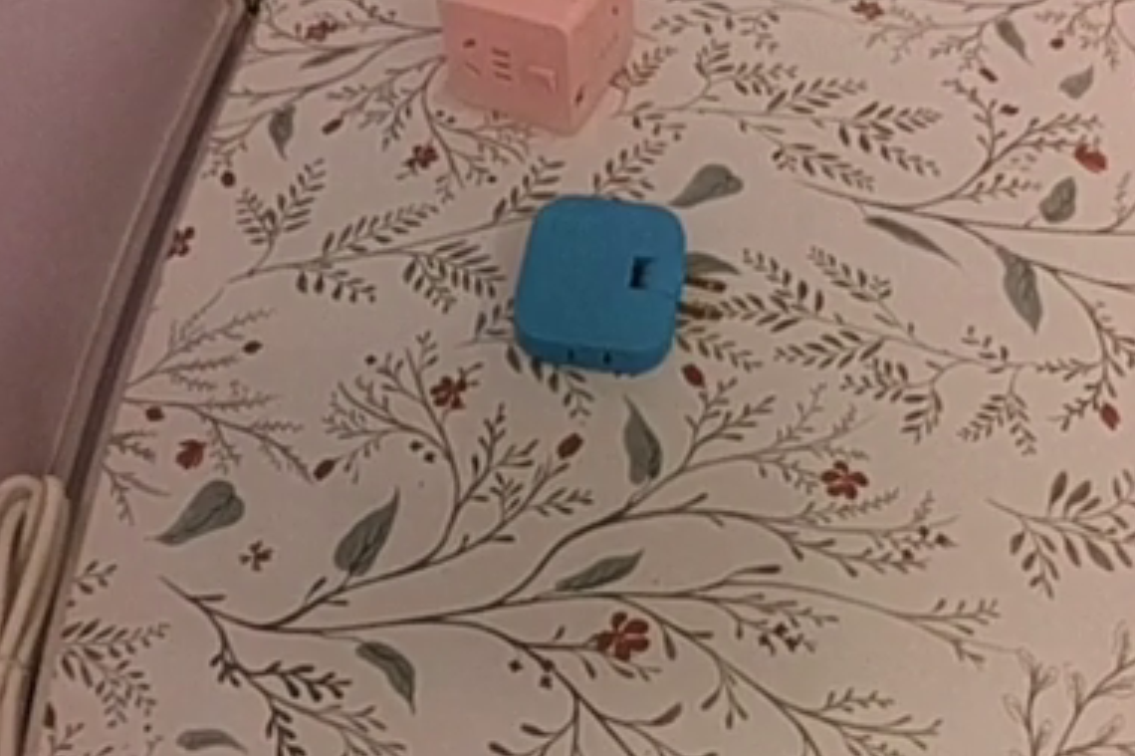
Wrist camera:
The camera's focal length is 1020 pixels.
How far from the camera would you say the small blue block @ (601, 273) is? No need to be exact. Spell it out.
Thirty-six centimetres.
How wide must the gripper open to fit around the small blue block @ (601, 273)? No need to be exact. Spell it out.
Six centimetres.
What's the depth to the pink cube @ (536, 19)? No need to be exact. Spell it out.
Thirty-six centimetres.
